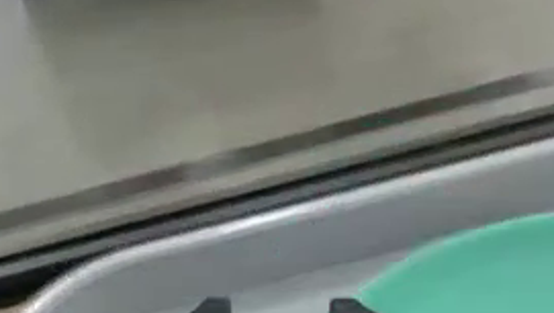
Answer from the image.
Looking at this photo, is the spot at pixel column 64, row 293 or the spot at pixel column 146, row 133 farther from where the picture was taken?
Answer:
spot at pixel column 146, row 133
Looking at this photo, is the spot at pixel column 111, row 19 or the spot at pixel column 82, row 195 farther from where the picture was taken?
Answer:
spot at pixel column 111, row 19
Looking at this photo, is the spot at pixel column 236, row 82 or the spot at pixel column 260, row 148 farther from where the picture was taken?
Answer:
spot at pixel column 236, row 82
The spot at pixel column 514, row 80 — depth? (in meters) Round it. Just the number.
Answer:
1.7
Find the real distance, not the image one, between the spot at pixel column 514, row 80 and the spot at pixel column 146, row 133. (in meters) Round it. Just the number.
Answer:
1.0
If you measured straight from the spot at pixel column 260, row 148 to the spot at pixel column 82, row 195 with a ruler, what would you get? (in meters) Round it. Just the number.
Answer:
0.5
